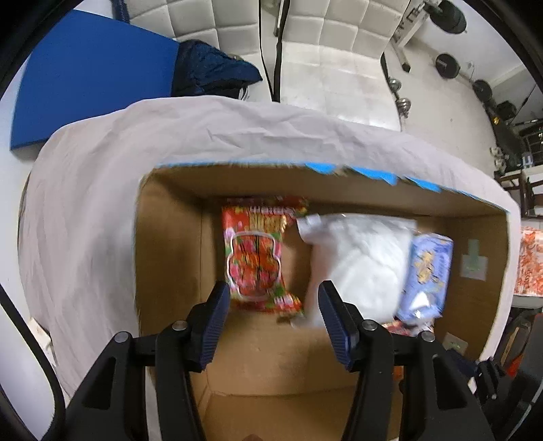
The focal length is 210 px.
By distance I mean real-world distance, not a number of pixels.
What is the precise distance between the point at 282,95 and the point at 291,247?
50.0 centimetres

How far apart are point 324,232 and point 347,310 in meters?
0.09

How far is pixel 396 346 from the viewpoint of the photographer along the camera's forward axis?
0.214 ft

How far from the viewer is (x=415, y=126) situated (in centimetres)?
99.3

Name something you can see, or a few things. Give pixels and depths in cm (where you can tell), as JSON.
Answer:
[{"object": "white cloth", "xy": [238, 132], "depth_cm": 19.7}, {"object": "blue mat", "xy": [88, 75]}, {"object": "white bag", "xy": [356, 258], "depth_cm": 15.2}, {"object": "blue tissue pack", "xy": [428, 271], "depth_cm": 17.6}, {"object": "red flowered packet", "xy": [255, 258], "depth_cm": 16.4}, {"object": "cardboard box", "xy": [170, 237], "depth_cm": 13.0}]

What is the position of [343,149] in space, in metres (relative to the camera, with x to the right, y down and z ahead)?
(0.075, -0.085, 0.201)

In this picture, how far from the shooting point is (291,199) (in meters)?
0.16

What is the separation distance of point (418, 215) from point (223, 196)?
219mm

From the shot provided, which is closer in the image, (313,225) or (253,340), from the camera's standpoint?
(313,225)

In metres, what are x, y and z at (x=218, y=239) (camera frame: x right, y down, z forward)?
(-0.052, 0.010, 0.194)

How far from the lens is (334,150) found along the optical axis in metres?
0.20

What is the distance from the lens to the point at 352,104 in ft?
1.73

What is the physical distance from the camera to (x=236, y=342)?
196mm

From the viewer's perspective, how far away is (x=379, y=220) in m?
0.17

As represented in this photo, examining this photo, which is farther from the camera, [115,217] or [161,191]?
[115,217]

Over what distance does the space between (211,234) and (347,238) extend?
0.12 m

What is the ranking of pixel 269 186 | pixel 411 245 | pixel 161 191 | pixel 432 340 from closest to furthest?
pixel 432 340 → pixel 161 191 → pixel 269 186 → pixel 411 245

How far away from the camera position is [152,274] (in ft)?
0.36
